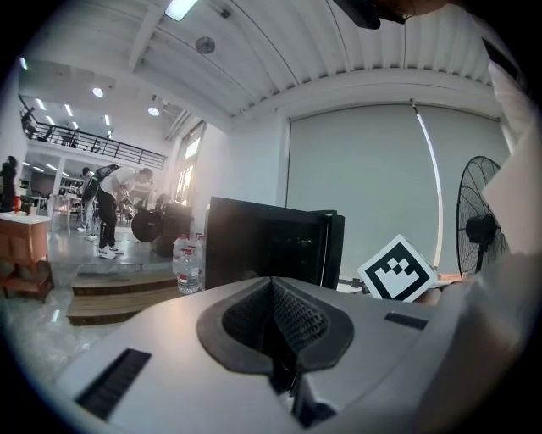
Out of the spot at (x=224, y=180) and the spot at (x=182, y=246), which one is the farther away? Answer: spot at (x=224, y=180)
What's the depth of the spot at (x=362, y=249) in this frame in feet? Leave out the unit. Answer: 3.9
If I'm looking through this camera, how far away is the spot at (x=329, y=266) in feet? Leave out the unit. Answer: 1.3
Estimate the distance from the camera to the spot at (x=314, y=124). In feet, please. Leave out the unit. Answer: 5.4
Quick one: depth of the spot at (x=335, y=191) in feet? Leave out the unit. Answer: 4.6
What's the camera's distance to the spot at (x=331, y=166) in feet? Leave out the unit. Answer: 4.7
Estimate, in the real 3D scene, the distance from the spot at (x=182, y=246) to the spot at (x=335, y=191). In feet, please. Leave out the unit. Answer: 6.6
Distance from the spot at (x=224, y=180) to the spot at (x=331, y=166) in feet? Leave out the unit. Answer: 5.7
